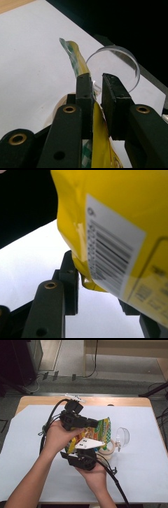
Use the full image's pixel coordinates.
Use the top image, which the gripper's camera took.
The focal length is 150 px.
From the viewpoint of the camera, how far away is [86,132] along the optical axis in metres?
0.082

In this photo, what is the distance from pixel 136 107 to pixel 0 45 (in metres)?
0.351

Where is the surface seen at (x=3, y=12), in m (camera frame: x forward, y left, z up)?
(0.417, 0.224, 0.200)

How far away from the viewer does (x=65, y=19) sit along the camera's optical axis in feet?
1.563

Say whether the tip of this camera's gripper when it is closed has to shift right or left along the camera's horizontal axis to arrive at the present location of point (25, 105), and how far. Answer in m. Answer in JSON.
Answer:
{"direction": "left", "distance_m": 0.122}

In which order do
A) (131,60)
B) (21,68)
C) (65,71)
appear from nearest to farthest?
(131,60)
(21,68)
(65,71)

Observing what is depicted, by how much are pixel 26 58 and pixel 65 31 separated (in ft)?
0.519

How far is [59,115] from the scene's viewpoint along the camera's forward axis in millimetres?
70

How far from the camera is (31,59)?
35.1cm

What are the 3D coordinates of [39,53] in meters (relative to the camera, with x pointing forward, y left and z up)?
(0.369, 0.109, 0.074)

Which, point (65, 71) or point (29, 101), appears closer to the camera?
point (29, 101)

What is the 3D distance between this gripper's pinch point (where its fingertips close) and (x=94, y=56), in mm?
109

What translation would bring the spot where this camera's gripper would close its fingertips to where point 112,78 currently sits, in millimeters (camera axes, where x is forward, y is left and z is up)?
(-6, -12, 6)

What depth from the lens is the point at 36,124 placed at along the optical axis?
0.283m

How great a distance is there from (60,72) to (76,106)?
0.297 m

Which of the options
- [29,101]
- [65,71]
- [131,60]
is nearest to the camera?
[131,60]

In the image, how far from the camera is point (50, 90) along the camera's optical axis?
1.086 feet

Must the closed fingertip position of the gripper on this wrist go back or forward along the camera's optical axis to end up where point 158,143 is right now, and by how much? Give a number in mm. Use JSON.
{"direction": "back", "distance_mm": 57}

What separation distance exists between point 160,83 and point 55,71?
1.264m

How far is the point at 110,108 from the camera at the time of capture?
0.086 meters

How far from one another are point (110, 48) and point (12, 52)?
242mm

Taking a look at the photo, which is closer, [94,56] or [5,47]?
[94,56]

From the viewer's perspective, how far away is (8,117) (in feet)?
0.883

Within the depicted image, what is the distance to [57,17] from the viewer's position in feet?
1.529

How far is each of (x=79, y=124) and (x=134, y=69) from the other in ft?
0.530

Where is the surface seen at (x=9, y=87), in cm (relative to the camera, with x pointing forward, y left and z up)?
(29.7, 14.7, -0.8)

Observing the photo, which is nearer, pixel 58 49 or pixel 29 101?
pixel 29 101
